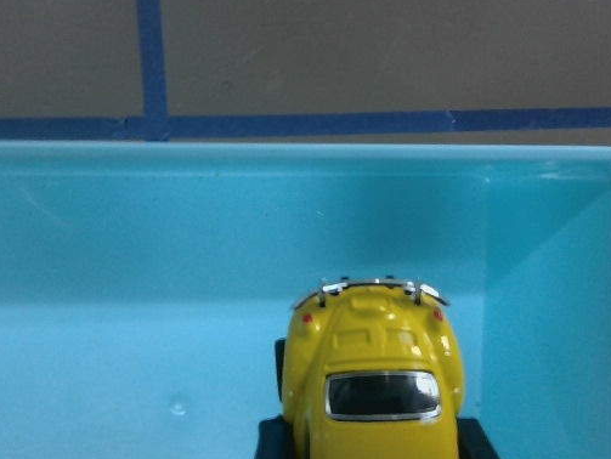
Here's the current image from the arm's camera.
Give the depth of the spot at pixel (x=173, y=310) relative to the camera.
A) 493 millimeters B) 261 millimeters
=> B) 261 millimeters
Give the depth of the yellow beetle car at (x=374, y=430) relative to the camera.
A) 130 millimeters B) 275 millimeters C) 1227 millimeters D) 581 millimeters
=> A) 130 millimeters
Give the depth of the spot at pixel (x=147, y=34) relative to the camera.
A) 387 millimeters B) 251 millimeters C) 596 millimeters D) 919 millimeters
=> B) 251 millimeters
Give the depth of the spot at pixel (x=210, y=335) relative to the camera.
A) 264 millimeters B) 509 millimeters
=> A) 264 millimeters
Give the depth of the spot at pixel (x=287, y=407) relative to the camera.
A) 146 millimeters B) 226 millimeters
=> A) 146 millimeters
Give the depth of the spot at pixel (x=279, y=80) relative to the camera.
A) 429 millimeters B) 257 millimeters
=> B) 257 millimeters
